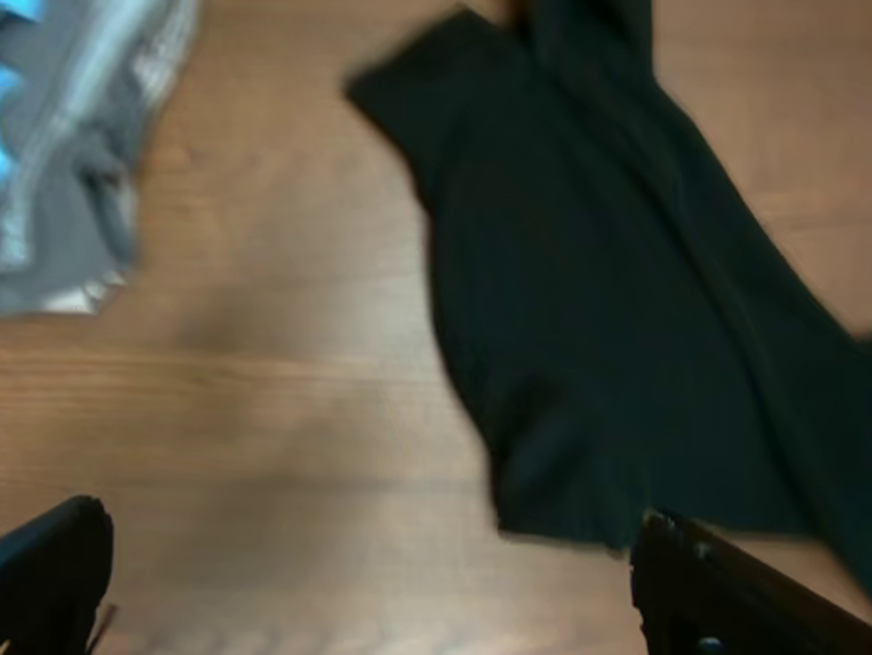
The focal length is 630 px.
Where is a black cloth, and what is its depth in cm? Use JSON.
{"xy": [667, 385], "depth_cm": 38.2}
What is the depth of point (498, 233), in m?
0.375
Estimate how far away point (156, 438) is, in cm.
36.2
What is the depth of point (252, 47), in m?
0.376
